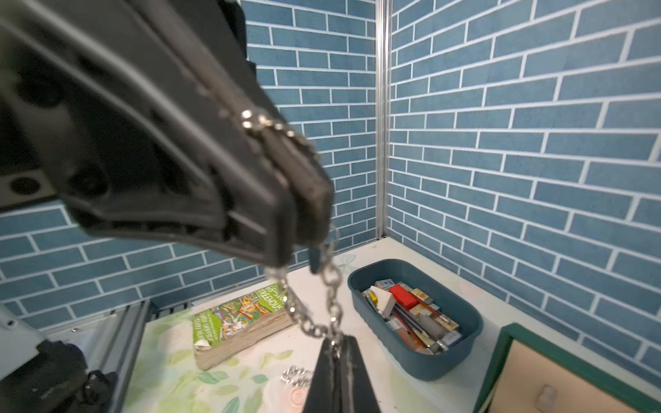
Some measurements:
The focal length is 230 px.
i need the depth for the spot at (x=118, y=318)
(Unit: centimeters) 52.6cm, roughly.
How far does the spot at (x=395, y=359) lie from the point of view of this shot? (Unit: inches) I'd estimate 15.9in.
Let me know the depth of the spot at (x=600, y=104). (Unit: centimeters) About 34.7cm from the camera.
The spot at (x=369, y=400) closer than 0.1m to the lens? yep
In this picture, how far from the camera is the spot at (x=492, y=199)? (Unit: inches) It's about 20.3in away.
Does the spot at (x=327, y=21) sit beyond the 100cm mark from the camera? nope
